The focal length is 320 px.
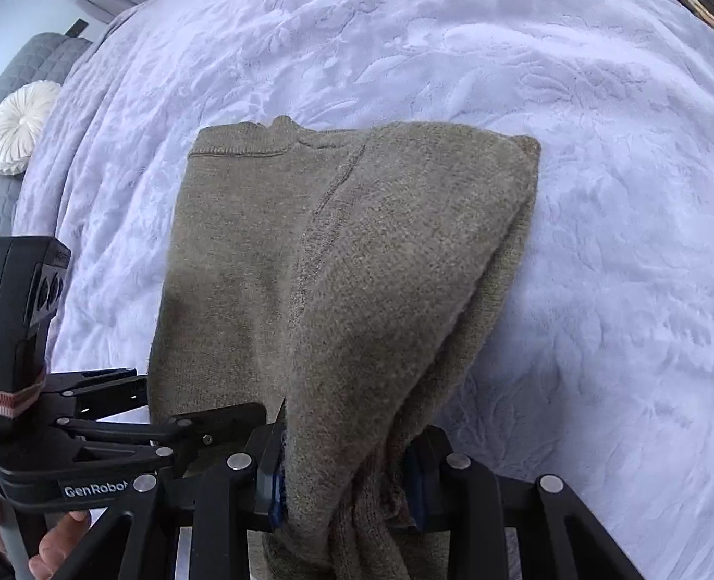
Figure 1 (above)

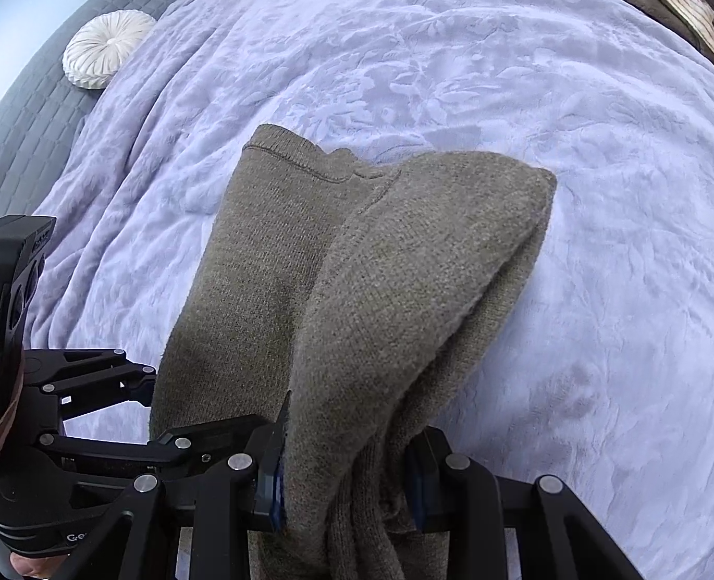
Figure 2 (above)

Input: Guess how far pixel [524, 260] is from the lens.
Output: around 0.072 m
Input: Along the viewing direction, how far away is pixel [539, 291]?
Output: around 0.184 m
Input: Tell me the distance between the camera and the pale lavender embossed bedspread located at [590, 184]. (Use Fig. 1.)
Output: around 0.123 m
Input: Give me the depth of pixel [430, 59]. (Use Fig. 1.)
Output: around 0.166 m
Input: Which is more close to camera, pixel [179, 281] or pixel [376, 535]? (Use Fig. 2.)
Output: pixel [376, 535]
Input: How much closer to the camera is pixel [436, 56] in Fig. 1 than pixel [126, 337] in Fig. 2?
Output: 0.173 m
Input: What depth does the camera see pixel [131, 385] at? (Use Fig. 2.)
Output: around 0.145 m
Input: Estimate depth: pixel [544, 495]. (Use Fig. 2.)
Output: around 0.053 m
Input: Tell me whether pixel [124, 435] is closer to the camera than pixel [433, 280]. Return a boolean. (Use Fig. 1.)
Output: false
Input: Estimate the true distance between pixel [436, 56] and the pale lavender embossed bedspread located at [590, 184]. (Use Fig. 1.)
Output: around 0.124 m
